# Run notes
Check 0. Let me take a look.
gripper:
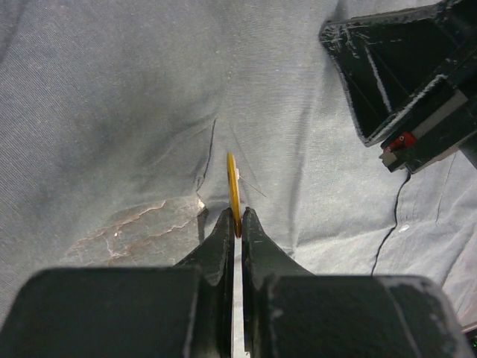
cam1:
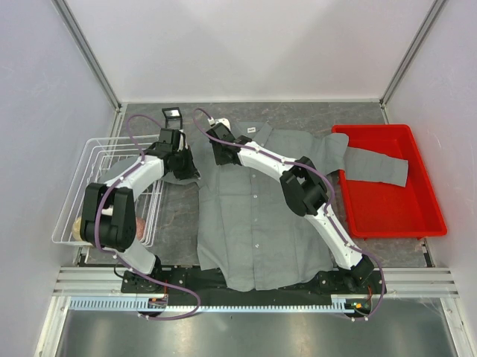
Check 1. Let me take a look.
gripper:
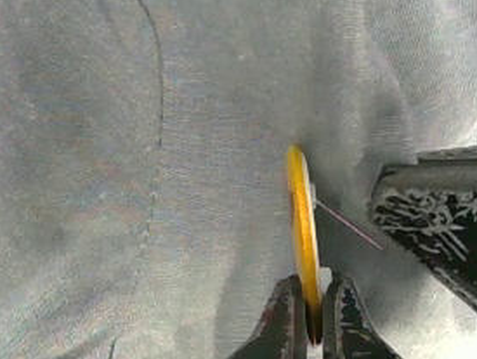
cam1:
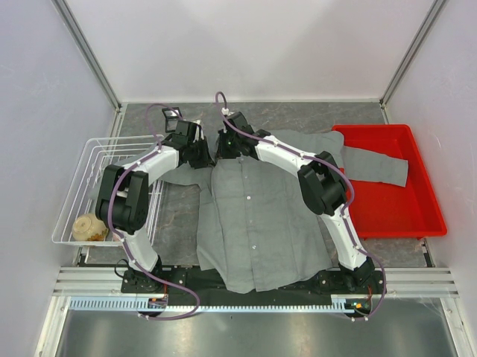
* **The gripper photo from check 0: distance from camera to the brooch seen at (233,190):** 13.1 cm
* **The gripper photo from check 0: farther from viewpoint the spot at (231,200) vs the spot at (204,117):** the spot at (204,117)
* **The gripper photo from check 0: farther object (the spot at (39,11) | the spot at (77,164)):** the spot at (77,164)
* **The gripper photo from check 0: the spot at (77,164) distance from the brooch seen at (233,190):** 9.4 cm
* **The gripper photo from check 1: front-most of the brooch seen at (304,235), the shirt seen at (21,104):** the brooch
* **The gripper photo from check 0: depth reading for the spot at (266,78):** 18.3 cm
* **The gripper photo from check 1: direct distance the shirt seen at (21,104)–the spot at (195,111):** 4.0 cm
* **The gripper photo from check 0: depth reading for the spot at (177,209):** 19.5 cm
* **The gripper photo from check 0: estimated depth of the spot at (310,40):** 18.4 cm
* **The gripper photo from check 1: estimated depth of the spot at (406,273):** 19.5 cm
